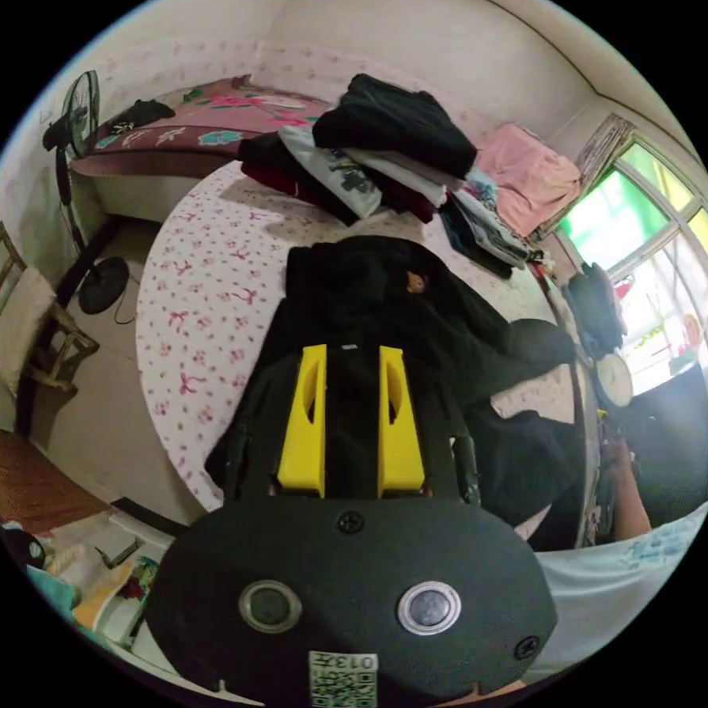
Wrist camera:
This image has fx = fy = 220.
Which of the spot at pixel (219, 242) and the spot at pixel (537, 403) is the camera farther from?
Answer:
That's the spot at pixel (537, 403).
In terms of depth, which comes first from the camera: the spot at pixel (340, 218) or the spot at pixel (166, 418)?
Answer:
The spot at pixel (166, 418) is nearer the lens.
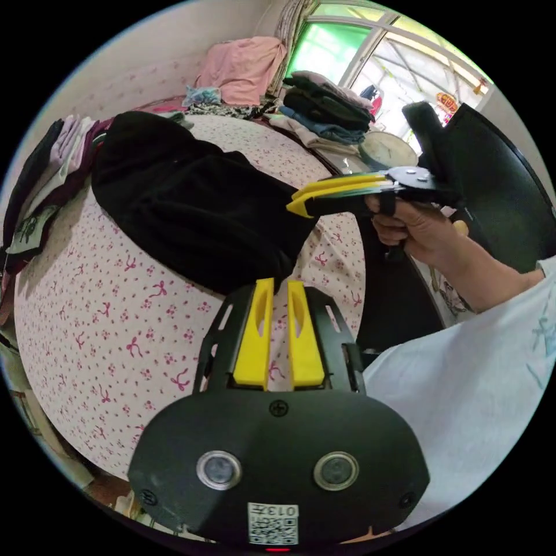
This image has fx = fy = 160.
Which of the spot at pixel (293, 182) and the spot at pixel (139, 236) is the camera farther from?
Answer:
That's the spot at pixel (293, 182).
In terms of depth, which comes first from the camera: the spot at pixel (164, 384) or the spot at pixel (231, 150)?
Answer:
The spot at pixel (164, 384) is nearer the lens.
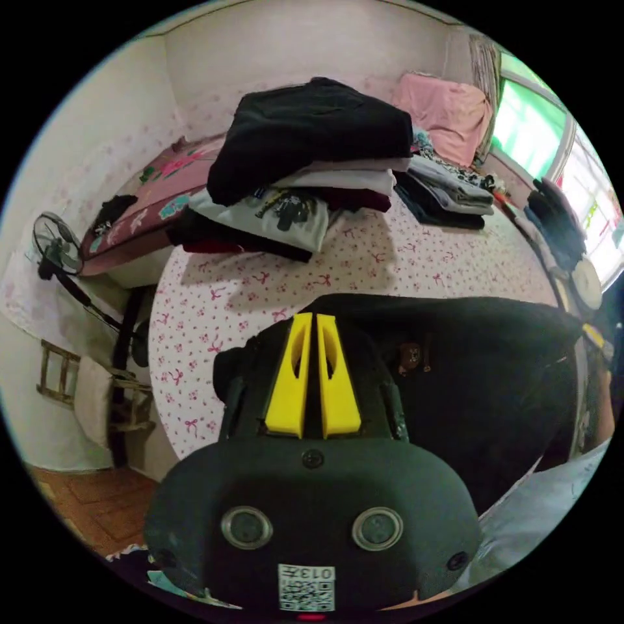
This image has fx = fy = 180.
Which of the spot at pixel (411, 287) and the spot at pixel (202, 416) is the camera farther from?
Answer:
That's the spot at pixel (411, 287).
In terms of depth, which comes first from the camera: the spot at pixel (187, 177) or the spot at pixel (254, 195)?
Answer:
The spot at pixel (254, 195) is nearer the lens.
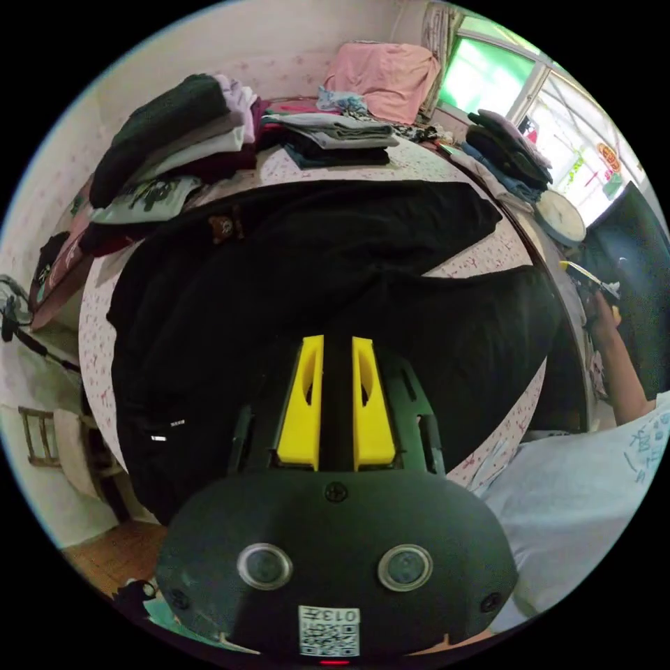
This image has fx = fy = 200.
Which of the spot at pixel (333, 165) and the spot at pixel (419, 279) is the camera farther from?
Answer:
That's the spot at pixel (333, 165).
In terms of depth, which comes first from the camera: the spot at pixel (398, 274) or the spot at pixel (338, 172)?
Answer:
The spot at pixel (398, 274) is nearer the lens.
